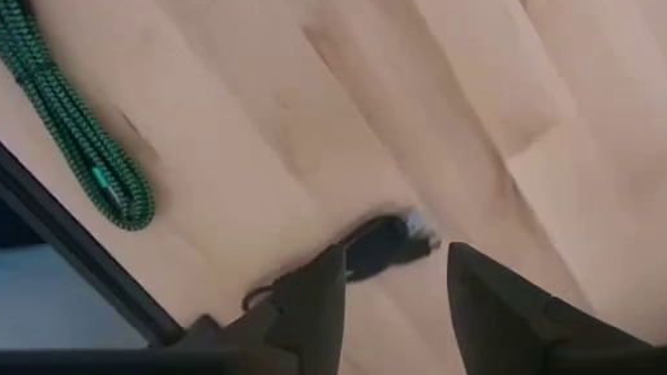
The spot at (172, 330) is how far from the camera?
24.0 centimeters.
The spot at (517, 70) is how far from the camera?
20.1 centimeters.
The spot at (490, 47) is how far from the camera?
19.8 centimeters.
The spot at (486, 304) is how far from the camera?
7.9 centimeters.
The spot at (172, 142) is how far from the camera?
21.2 centimeters.
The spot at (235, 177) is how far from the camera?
21.7 centimeters.
